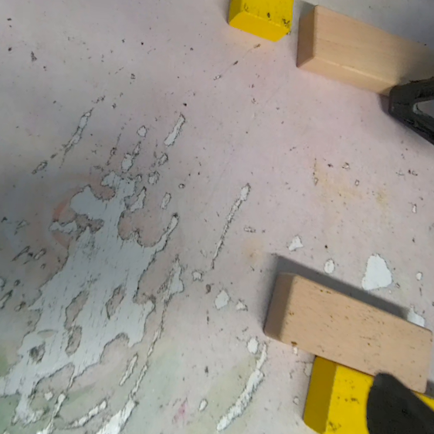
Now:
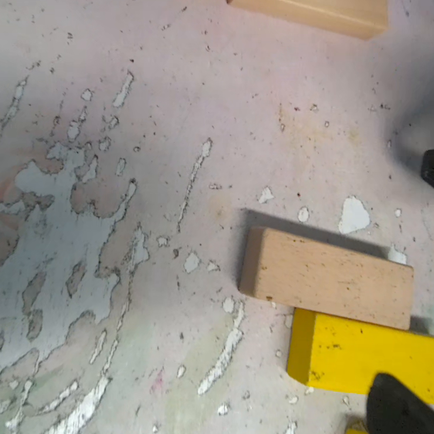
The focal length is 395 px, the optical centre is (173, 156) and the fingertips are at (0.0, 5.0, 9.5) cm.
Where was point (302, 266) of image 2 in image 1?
[326, 316]
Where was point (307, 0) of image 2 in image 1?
[349, 64]
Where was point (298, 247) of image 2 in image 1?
[324, 297]
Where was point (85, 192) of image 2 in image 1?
[131, 220]
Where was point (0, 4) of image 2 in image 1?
[75, 42]
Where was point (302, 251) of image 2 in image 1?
[328, 301]
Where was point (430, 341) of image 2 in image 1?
out of view
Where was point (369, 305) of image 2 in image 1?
[387, 363]
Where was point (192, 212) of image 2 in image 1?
[226, 251]
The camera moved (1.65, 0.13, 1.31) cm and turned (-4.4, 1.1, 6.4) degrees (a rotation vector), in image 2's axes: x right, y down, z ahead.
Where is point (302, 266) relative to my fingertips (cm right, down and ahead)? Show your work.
In image 1: (326, 316)
Lens distortion: small
Without the rotation = (326, 316) rotated by (4.4, -1.1, -6.4) degrees = (328, 264)
Shift in x = 328 - 302 = 26 px
Pixels from centre = 328 - 173 = 155 px
Depth = (focal length · move right - pixels from centre · move ahead) / shift = (395 · 1.65 - 155 · 1.31) / 26 = (651.75 - 203.05) / 26 = 448.7 / 26 = 17.3 cm
Right of the camera ≈ 5.7 cm
Down from the camera ≈ 4.5 cm
From the fingertips = (right, down, depth) - fingertips = (5.7, 4.5, 17.3) - (0.0, 5.0, 9.5) = (5.7, -0.5, 7.8) cm
Between the fingers? no
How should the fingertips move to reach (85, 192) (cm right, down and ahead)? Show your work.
In image 1: (131, 220)
Lens distortion: small
Without the rotation = (131, 220) rotated by (4.4, -1.1, -6.4) degrees = (129, 194)
Shift in x = 129 - 85 = 44 px
Pixels from centre = 129 - 173 = -44 px
Depth = (focal length · move right - pixels from centre · move ahead) / shift = (395 · 1.65 - (-44) · 1.31) / 44 = (651.75 - (-57.64)) / 44 = 709.39 / 44 = 16.1 cm
Right of the camera ≈ -3.6 cm
Down from the camera ≈ 1.3 cm
From the fingertips = (right, down, depth) - fingertips = (-3.6, 1.3, 16.1) - (0.0, 5.0, 9.5) = (-3.6, -3.7, 6.6) cm
Between the fingers? no
